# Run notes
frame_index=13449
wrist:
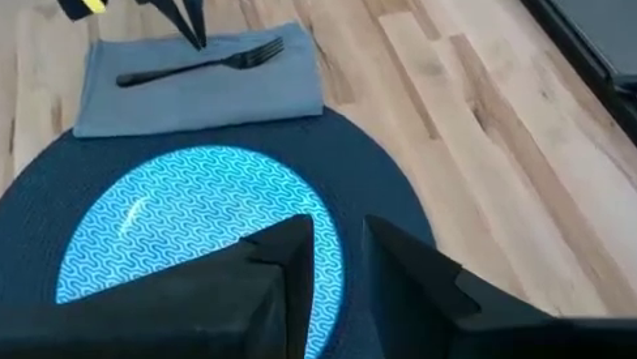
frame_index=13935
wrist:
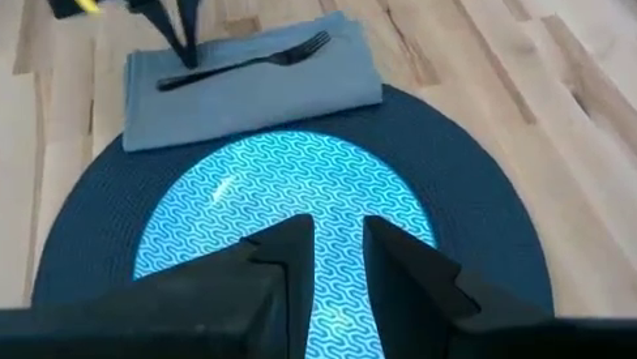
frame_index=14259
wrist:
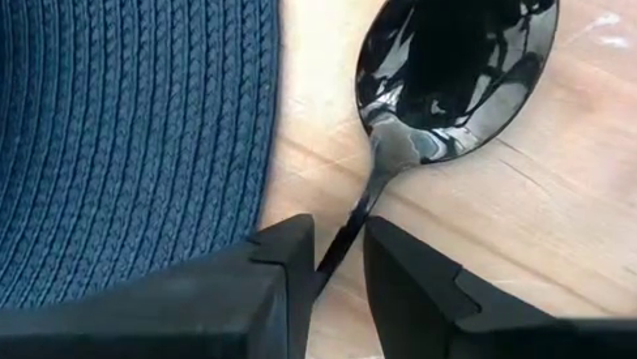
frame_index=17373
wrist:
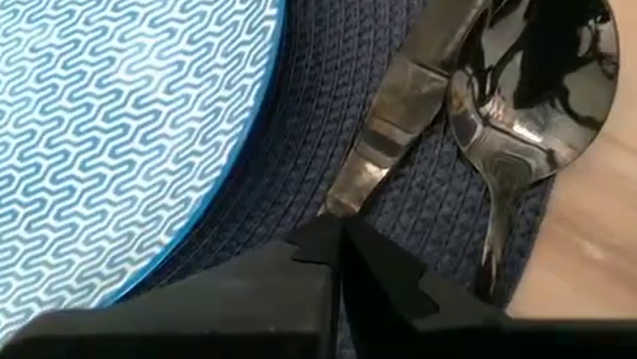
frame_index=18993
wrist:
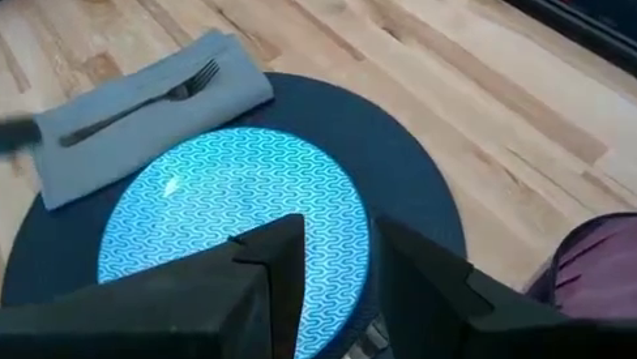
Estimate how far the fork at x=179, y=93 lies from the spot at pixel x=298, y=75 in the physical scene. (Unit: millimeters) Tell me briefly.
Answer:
127 mm
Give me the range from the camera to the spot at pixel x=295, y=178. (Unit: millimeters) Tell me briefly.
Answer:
Maybe 363 mm.
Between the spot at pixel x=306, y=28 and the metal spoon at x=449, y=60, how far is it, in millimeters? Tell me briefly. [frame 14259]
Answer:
Close to 38 mm.
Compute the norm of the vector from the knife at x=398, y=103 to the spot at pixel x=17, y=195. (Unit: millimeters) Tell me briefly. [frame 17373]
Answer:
roughly 137 mm
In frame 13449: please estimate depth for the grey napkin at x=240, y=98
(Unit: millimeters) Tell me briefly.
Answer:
Depth: 418 mm.
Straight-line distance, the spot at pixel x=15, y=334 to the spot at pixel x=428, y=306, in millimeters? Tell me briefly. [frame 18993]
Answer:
About 59 mm, straight-line.
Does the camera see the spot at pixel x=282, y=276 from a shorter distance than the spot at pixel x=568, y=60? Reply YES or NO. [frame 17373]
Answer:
YES
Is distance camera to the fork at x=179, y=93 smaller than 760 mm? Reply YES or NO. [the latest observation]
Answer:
YES
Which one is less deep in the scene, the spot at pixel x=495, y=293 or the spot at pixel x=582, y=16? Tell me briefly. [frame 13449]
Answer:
It looks like the spot at pixel x=495, y=293 is nearer.
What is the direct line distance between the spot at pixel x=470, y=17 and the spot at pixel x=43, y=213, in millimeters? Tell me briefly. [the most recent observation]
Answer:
About 490 mm.
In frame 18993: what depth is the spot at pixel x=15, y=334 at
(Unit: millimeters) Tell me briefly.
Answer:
Approximately 34 mm.
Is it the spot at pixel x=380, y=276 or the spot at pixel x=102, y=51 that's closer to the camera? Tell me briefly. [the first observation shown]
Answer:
The spot at pixel x=380, y=276 is nearer.
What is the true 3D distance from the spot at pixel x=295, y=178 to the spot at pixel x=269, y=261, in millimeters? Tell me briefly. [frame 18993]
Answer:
Close to 292 mm.
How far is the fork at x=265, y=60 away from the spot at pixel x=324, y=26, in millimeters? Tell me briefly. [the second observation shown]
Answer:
roughly 75 mm
